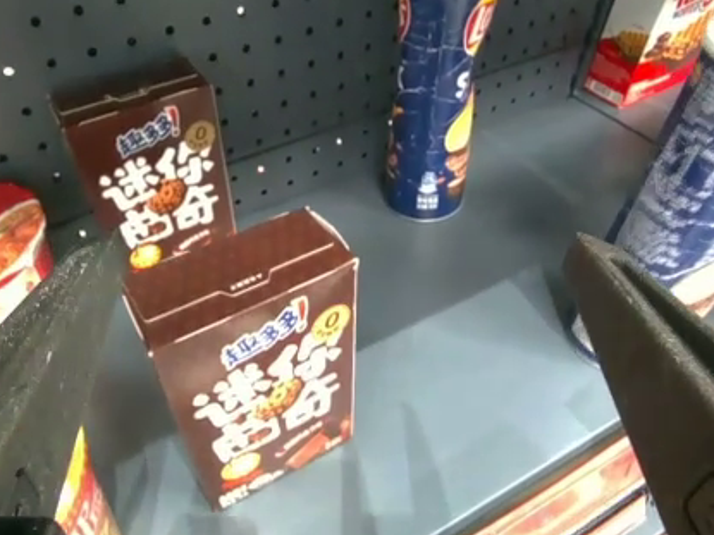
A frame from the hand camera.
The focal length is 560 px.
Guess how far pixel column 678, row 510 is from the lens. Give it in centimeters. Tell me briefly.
Estimated at 8.9 centimetres.
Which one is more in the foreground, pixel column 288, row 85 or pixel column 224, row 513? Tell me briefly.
Looks like pixel column 224, row 513.
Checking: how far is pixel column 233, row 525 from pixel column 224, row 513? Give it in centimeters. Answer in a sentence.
The distance is about 0.8 centimetres.
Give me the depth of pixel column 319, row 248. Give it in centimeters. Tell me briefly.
Estimated at 22.9 centimetres.
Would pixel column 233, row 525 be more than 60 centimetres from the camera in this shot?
no
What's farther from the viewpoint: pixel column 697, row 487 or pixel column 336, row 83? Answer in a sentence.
The farther one is pixel column 336, row 83.
